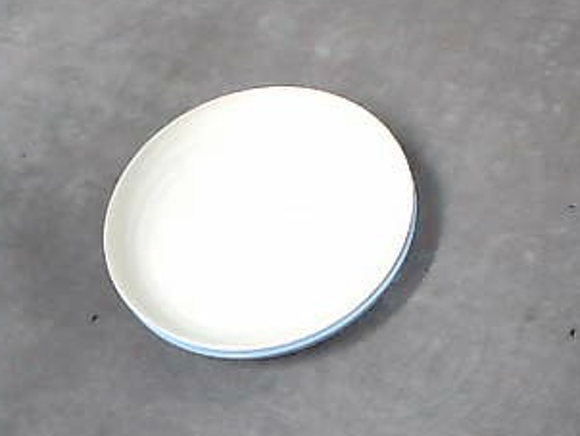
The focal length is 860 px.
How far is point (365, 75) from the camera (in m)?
0.634
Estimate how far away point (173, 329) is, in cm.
52.6
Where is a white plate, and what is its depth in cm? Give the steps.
Position in the image: (258, 216)
Endpoints: (104, 222), (415, 222)
Size in the image = 415 - 104 = 311 px
Real size ≈ 20.5 cm
Distance = focal length * real size / size in the image = 860 * 20.5 / 311 = 56.7 cm
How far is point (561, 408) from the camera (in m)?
0.463
